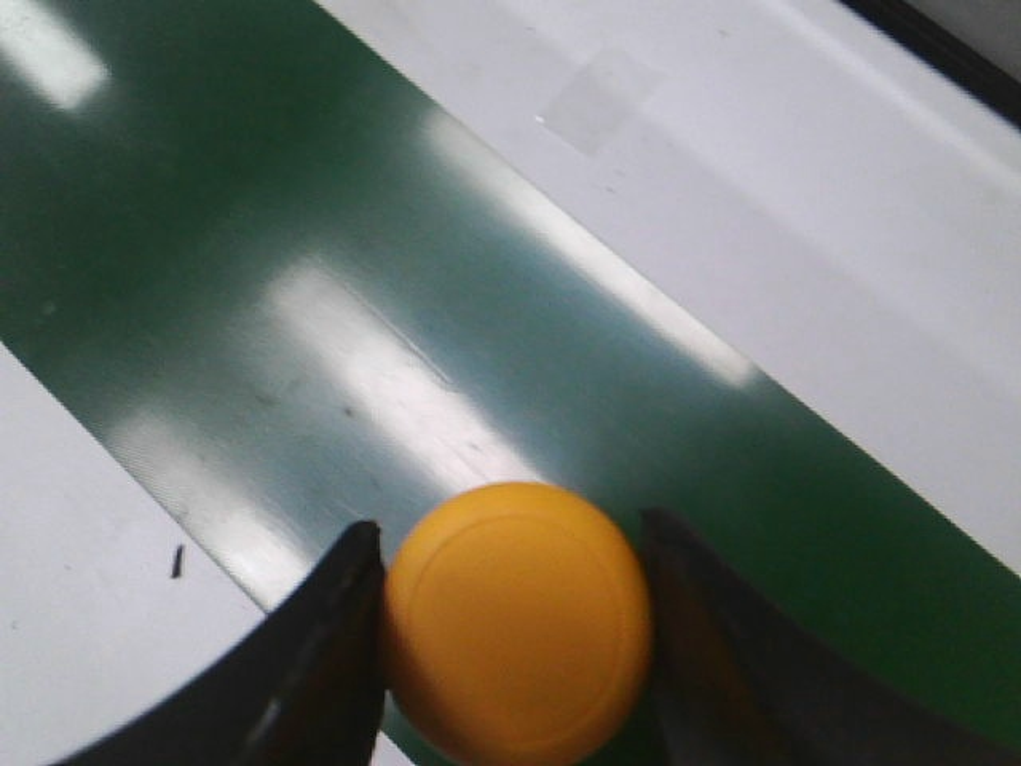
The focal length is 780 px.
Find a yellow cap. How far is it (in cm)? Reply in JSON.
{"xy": [519, 623], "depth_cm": 9.4}
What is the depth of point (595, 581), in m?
0.096
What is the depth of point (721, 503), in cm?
22.4
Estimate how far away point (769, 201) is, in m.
0.316
